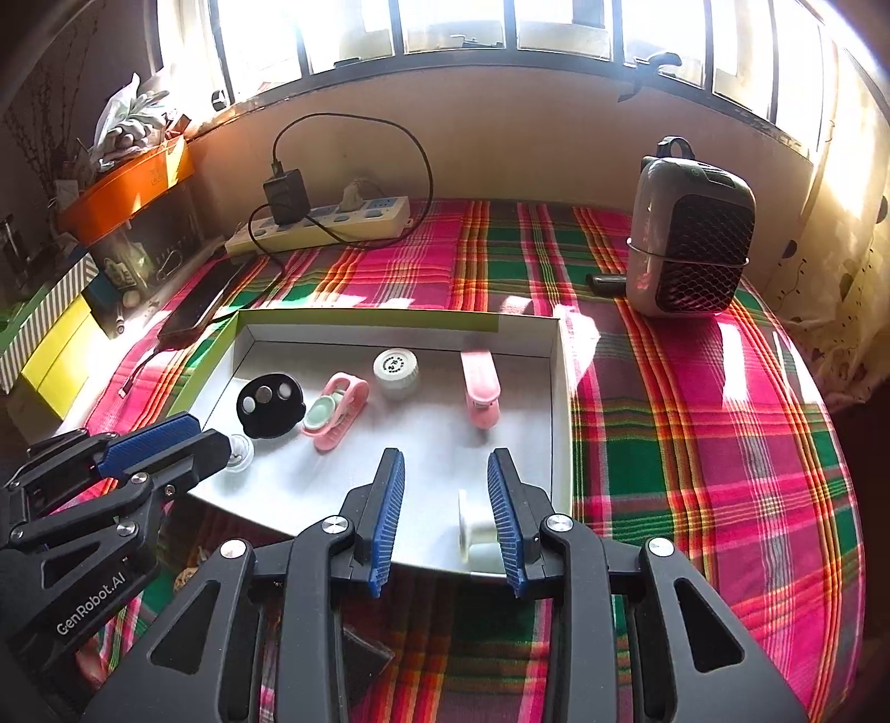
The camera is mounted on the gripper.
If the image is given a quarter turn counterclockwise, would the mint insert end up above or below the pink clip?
below
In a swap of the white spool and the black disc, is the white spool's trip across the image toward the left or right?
left
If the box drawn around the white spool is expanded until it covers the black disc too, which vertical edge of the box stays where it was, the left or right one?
right
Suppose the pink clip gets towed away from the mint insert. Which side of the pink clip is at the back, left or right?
left
